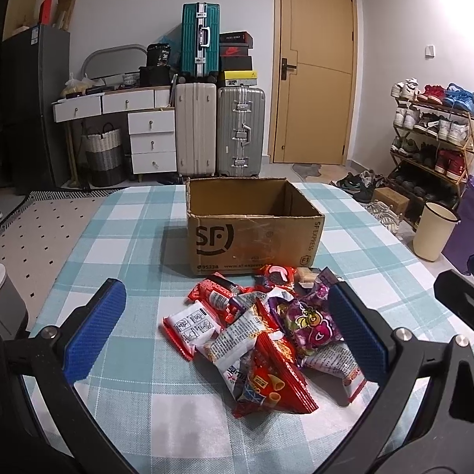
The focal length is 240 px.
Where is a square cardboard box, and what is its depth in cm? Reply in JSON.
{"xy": [252, 228], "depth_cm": 41.5}
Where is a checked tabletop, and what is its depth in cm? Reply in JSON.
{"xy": [122, 248], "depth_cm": 52.5}
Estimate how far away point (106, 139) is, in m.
2.01
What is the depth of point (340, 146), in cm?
300.8
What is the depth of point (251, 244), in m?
0.43
